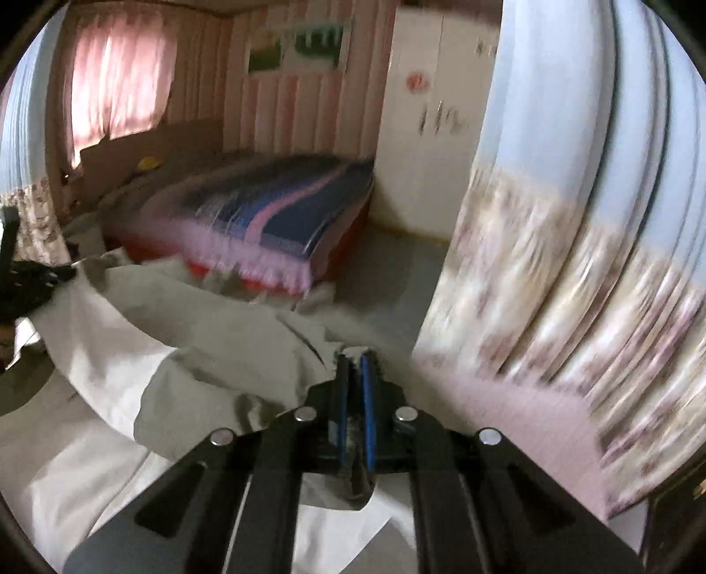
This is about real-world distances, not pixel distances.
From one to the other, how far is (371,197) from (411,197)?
1.201 feet

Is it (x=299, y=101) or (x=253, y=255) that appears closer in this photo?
(x=253, y=255)

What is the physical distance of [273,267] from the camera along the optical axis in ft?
4.084

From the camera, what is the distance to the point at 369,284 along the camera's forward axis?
5.887ft

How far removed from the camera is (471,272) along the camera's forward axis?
0.332m

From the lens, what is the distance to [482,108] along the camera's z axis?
65.77 inches

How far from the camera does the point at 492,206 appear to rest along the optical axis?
278 millimetres

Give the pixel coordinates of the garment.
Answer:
(177, 345)

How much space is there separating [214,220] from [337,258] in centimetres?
75.7

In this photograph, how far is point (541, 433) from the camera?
24.5 centimetres

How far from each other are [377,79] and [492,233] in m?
2.838

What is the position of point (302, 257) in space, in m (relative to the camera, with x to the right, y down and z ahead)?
(-0.220, -0.142, 1.154)

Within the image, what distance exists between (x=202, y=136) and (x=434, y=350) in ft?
11.667

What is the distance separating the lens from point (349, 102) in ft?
7.865

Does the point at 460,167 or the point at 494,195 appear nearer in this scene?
the point at 494,195

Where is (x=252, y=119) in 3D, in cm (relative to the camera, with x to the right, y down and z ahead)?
(-124.5, -210.5, 270.7)

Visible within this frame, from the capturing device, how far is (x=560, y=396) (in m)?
0.290

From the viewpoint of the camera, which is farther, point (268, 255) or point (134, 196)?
point (134, 196)
